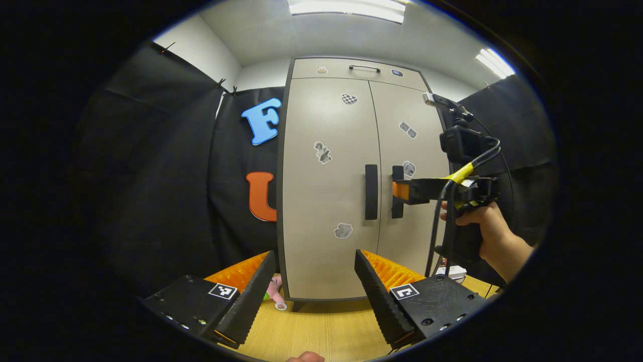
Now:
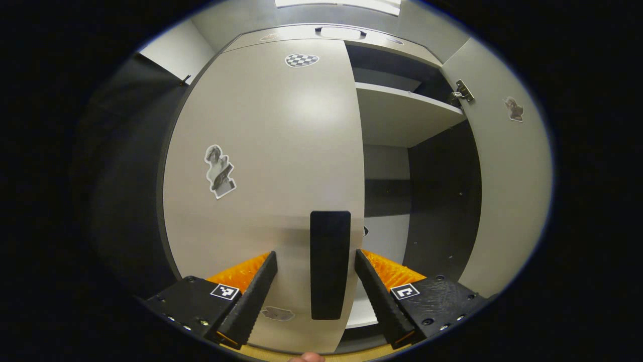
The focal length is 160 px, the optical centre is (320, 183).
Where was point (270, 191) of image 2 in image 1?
[346, 161]
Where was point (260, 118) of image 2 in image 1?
[338, 132]
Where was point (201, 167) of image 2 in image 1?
[312, 151]
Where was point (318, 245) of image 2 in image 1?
[368, 176]
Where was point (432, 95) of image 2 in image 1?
hidden
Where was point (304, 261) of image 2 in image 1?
[359, 189]
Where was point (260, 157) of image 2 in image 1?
[341, 148]
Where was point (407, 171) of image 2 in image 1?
hidden
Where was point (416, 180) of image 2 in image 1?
hidden
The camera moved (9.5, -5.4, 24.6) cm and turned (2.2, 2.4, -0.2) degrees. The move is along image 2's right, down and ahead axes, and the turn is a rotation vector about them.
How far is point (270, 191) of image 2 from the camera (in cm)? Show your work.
Same point in image 1: (346, 161)
Lens distortion: small
Corrected for the turn = (346, 161) rotated by (-2.2, -2.4, 0.2) degrees = (339, 167)
Parallax in x = 339 − 270 = 69 px
Pixels from centre = 339 − 320 = 19 px
Depth = (focal length × move right − pixels from centre × move ahead) ÷ parallax = (160 × 9.5 − 19 × 24.6) ÷ 69 = (1520 − 467.4) ÷ 69 = 1052.6 ÷ 69 = 15.3 cm
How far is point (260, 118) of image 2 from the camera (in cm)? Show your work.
Same point in image 1: (338, 132)
Lens distortion: too large to triangulate
Estimated depth ≈ 14.9 cm
